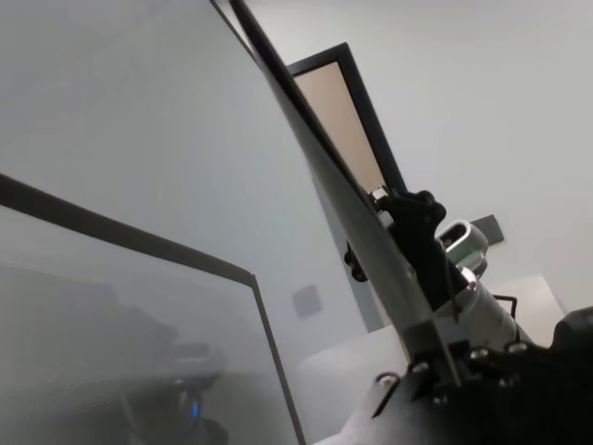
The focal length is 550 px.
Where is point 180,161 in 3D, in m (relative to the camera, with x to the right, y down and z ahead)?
(-0.093, -0.054, 0.421)

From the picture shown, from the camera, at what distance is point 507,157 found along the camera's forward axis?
68.46 inches

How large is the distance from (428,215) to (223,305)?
9.71 inches

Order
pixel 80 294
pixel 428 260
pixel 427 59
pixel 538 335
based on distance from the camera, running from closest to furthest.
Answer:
pixel 80 294 < pixel 428 260 < pixel 538 335 < pixel 427 59

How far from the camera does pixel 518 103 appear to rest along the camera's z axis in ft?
5.81

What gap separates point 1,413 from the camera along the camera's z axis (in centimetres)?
18.9

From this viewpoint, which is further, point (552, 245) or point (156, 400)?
point (552, 245)

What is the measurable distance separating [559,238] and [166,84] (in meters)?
1.47

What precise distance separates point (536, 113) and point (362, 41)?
62.4 centimetres

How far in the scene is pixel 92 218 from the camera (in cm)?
28.1

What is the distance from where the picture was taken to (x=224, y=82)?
2.132 feet

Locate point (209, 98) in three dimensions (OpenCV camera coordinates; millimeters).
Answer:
(-95, -135, 564)

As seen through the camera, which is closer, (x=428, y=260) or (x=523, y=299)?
(x=428, y=260)

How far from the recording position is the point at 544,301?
5.132 feet

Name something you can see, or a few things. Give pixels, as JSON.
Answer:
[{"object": "poster", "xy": [361, 233]}]

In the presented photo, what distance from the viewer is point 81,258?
0.26m

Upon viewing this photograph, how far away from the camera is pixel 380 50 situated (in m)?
1.92

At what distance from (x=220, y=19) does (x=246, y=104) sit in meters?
0.14
